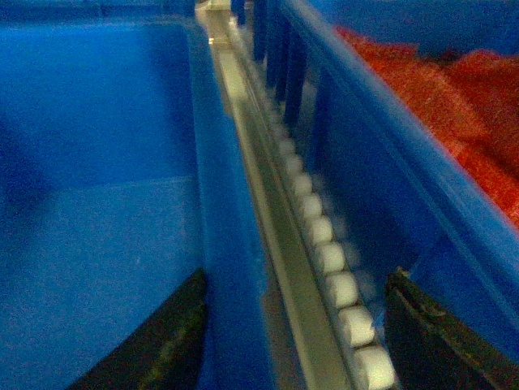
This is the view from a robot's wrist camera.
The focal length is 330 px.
**Tell me the along-axis distance from the gripper's tips to the blue ribbed crate at pixel (125, 197).**
0.207 m

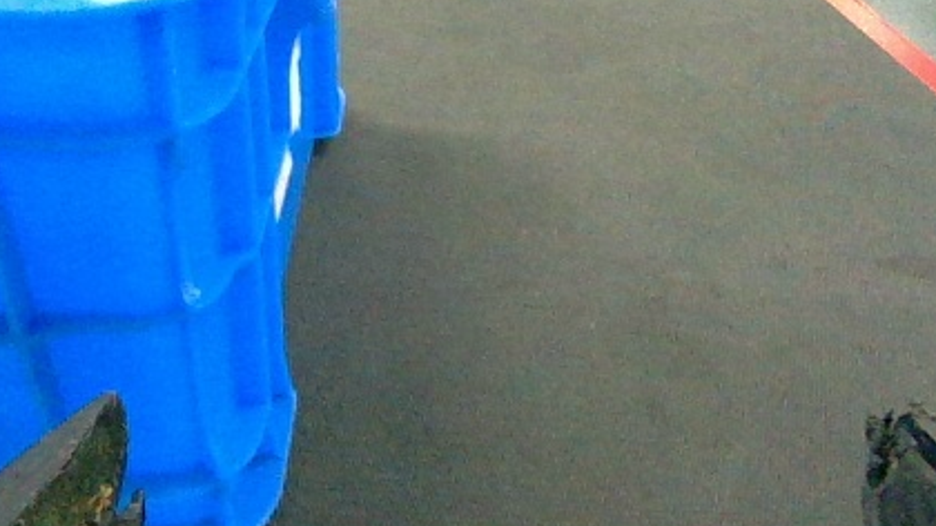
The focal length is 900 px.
**Tell me the along-axis distance from the gripper's tips to the crate at pixel (14, 96).**
0.073 m

